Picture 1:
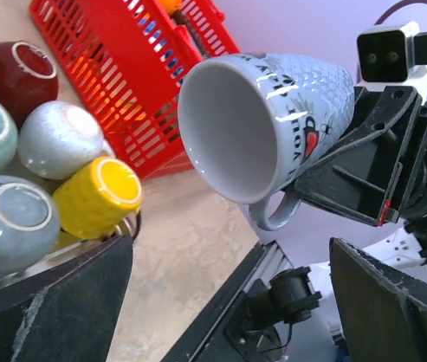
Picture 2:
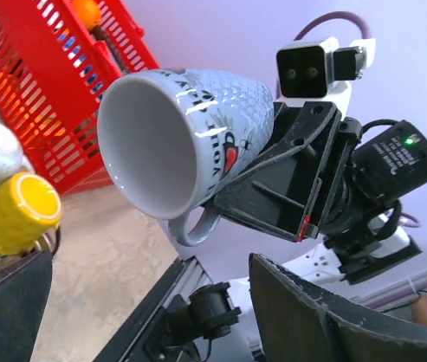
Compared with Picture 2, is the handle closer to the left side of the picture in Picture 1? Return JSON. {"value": "no"}
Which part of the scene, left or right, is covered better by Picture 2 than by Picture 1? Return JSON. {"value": "right"}
